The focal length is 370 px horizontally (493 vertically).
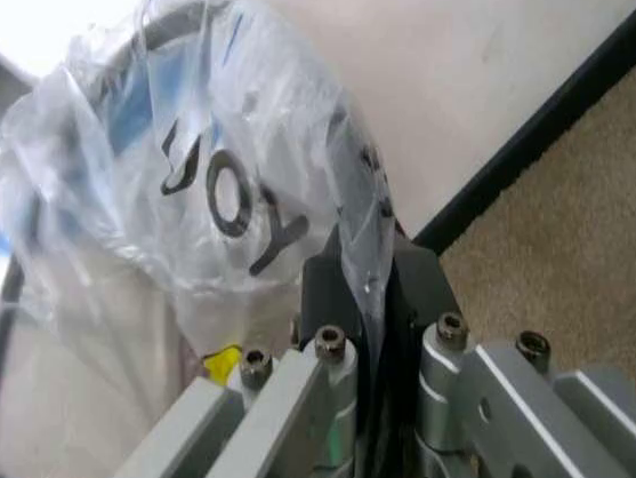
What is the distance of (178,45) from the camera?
0.483 feet

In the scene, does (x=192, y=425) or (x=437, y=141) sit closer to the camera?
(x=192, y=425)

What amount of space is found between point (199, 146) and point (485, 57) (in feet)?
1.198

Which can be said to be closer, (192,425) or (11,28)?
(192,425)

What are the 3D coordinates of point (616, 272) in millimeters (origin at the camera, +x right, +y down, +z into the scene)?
(319, 27, 390)

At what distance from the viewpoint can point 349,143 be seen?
110mm

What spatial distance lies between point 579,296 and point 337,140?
16.38 inches

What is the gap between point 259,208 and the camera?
15.0 centimetres

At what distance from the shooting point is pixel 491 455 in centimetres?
7.4

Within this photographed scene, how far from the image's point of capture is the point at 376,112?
0.412 meters

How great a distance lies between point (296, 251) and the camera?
149 millimetres

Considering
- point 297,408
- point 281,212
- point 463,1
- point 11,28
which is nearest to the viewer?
point 297,408

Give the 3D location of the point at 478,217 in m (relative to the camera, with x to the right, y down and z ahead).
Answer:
(0.226, -0.022, 0.520)

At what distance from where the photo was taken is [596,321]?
38.6cm

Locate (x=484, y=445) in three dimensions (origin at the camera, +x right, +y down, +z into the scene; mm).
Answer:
(35, 32, 76)

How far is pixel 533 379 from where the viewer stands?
0.070 metres

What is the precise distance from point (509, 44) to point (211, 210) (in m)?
0.386

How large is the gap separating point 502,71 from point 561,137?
0.128m

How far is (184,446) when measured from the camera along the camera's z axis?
6.6 centimetres

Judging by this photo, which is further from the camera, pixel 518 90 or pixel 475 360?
pixel 518 90

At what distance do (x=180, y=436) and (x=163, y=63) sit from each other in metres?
0.121

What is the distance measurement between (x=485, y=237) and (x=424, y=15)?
0.246 m

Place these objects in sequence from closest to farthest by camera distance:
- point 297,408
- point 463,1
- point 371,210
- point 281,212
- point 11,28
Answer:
point 297,408 → point 371,210 → point 281,212 → point 11,28 → point 463,1
